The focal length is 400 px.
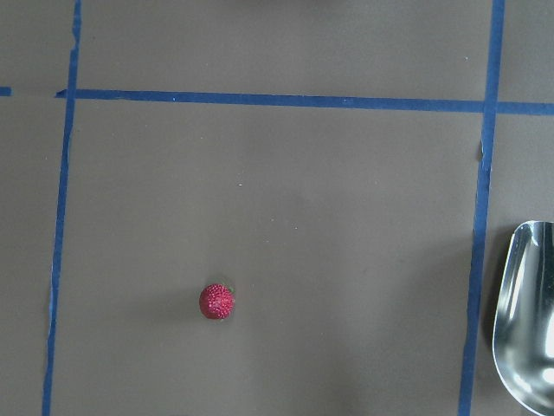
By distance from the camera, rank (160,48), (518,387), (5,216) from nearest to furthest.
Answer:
(518,387) → (160,48) → (5,216)

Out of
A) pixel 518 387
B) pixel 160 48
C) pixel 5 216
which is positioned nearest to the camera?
pixel 518 387

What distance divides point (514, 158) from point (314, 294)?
20.7 cm

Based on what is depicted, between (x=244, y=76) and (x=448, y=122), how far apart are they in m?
0.189

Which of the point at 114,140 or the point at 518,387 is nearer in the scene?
the point at 518,387

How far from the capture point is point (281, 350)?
36.9 cm

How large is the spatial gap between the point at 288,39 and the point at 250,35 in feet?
0.121

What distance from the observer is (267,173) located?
14.70 inches

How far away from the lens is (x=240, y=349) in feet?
1.234

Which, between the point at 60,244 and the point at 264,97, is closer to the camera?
the point at 264,97

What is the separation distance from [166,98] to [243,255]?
0.170 metres

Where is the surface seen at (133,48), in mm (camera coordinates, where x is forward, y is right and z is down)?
(398, -143, -158)

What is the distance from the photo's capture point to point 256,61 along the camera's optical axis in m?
0.376

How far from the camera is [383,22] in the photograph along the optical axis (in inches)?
14.04

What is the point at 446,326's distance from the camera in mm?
345

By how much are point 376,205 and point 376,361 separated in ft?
0.453

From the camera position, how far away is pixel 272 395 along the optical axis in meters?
0.370

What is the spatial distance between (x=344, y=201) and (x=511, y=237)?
141 millimetres

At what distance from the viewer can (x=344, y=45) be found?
0.362 m

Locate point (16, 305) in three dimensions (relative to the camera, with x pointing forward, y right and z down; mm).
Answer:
(416, -273, 103)

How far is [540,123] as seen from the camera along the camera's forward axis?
33.4 centimetres

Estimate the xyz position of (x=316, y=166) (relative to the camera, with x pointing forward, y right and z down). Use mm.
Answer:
(366, 35, -36)

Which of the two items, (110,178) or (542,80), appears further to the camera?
(110,178)
